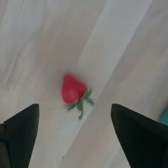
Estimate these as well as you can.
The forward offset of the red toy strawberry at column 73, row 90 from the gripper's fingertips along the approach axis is 54 mm.
